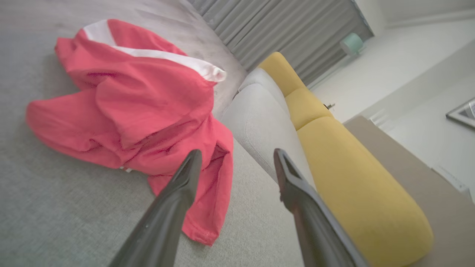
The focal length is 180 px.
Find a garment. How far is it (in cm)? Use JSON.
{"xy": [131, 123], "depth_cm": 14.3}
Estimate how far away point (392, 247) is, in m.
0.681
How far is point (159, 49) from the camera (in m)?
0.229
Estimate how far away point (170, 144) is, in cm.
18.4
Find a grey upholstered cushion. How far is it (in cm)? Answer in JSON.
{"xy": [258, 122], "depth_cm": 77.2}
